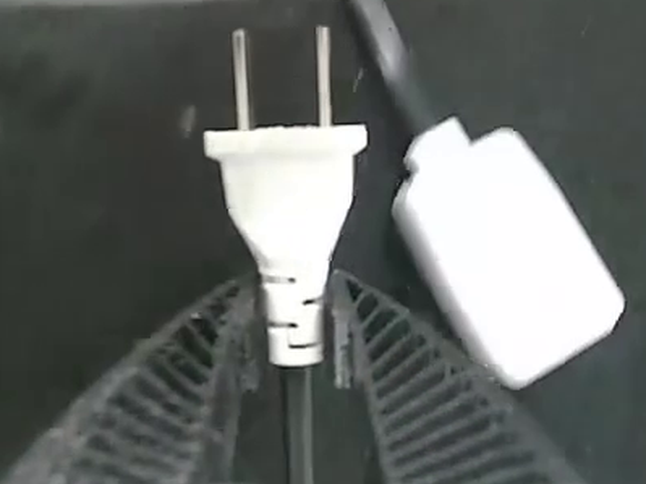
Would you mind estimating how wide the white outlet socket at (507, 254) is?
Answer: The width across the white outlet socket at (507, 254) works out to 1.4 inches.
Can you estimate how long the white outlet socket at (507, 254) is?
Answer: In real life, the white outlet socket at (507, 254) is about 2.3 inches long.
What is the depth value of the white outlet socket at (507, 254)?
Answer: From where the picture was taken, the white outlet socket at (507, 254) is about 6.0 inches away.
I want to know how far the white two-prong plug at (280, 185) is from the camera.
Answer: From the viewpoint of this photo, the white two-prong plug at (280, 185) is 4.4 inches away.
